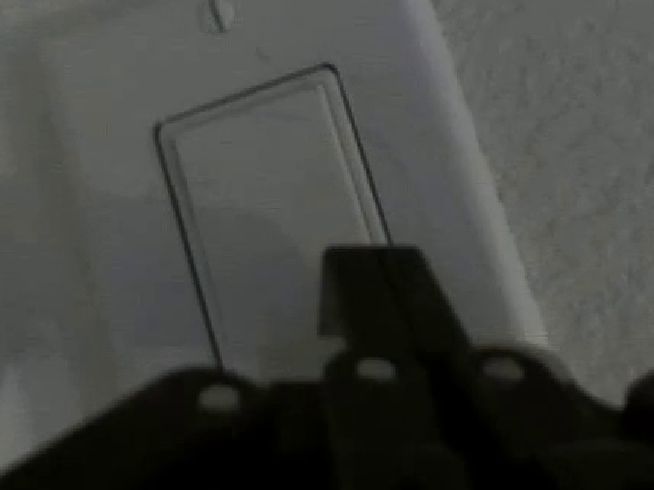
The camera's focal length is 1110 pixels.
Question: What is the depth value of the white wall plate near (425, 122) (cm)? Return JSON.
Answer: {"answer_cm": 19.0}

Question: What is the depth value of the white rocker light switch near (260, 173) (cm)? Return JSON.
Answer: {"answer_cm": 19.3}

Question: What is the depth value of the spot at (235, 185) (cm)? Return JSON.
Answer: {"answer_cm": 19.3}

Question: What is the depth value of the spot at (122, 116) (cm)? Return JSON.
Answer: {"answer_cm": 19.8}

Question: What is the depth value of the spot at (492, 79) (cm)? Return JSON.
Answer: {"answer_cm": 19.3}

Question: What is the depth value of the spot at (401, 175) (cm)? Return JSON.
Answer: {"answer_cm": 19.0}

